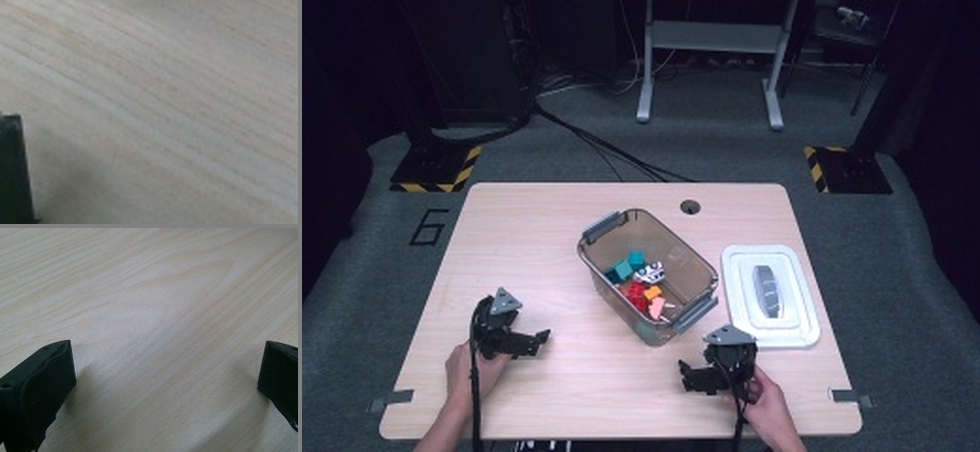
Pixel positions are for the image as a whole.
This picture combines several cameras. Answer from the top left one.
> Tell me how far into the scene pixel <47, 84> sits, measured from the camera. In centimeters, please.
The depth is 11.6 centimeters.
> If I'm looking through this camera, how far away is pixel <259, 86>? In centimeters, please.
Its depth is about 10.8 centimeters.
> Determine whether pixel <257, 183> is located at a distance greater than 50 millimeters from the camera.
Yes.
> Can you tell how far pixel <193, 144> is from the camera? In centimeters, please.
I'd estimate 10.4 centimeters.
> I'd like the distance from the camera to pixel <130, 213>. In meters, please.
Around 0.100 meters.
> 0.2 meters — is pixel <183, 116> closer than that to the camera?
Yes.
